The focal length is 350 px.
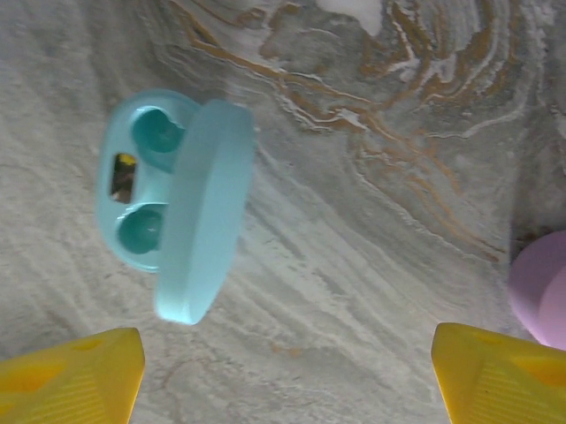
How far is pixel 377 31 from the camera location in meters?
0.109

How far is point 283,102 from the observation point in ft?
0.383

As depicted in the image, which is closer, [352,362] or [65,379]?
[65,379]

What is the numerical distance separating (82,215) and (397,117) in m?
0.122

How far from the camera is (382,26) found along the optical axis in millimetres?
109

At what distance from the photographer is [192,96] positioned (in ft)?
0.392

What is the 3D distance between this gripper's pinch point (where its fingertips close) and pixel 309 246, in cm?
4.1

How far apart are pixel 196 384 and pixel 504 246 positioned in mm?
130

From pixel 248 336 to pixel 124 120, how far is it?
0.296 feet

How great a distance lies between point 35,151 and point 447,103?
0.489 feet

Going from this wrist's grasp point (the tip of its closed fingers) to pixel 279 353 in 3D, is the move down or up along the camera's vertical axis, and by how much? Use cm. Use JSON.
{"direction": "down", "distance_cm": 2.1}

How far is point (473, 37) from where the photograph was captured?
10.6 centimetres

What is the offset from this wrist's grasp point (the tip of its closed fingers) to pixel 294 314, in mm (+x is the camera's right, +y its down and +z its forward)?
(3, 4, 39)

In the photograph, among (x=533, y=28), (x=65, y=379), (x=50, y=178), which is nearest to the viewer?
(x=65, y=379)

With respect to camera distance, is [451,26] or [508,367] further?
[451,26]

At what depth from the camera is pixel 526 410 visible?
0.197 feet

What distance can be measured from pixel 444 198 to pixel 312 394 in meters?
0.092

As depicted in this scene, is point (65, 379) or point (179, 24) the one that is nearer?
point (65, 379)

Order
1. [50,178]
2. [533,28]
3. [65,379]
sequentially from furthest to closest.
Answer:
[50,178], [533,28], [65,379]

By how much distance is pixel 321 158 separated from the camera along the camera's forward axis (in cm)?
11.9

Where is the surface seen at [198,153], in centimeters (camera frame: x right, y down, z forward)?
(-1.8, -1.3, 7.3)

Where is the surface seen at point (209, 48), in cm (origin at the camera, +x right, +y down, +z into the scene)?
(-2.5, -5.5, 11.6)

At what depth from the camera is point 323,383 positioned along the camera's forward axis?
13.7 centimetres

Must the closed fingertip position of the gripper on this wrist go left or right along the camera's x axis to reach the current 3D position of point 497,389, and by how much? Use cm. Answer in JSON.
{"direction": "right", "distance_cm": 4.1}

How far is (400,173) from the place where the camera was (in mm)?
117

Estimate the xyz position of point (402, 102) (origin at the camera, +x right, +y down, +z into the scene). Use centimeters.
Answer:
(3.9, -3.6, 11.3)

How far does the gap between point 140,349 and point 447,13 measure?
134 millimetres
